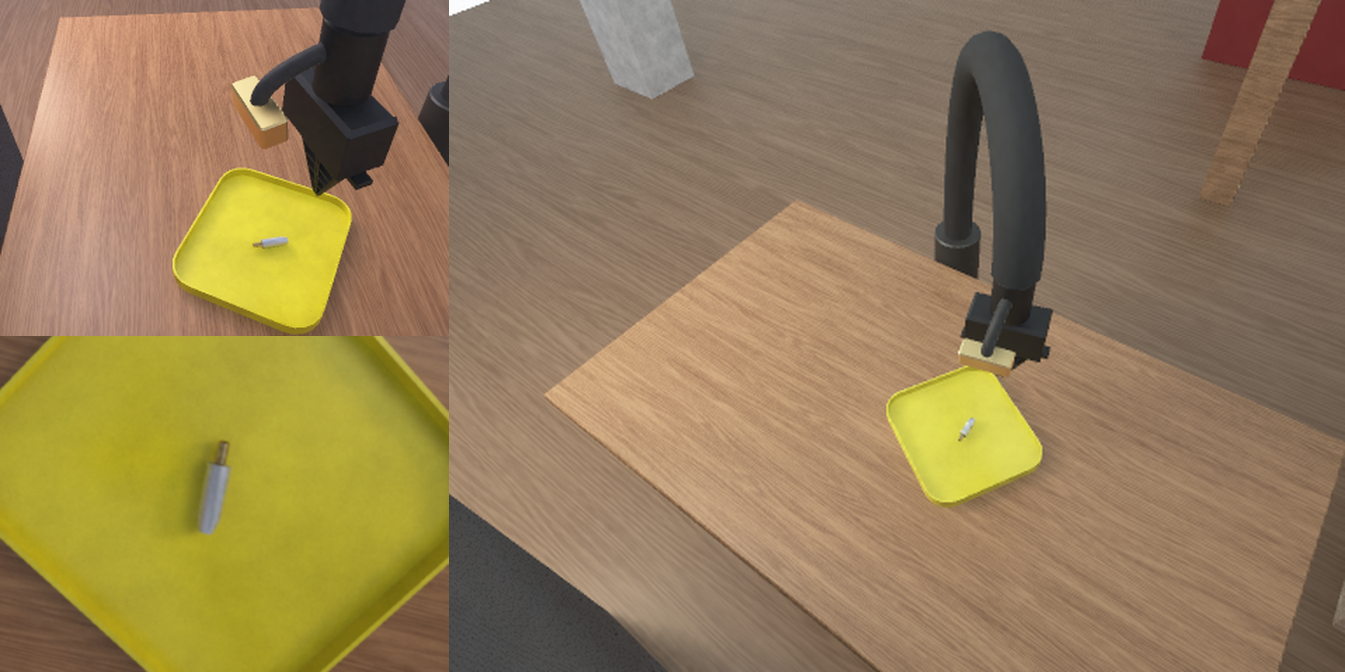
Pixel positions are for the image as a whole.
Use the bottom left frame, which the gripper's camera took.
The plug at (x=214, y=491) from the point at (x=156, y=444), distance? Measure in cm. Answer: 3.4 cm
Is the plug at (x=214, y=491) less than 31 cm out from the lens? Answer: yes
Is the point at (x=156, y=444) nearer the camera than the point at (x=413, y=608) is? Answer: yes
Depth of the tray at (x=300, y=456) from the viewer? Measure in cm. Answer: 24.2 cm
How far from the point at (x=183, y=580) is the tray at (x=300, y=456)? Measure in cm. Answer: 8.1 cm
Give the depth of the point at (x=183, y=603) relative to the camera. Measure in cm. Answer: 25.1 cm
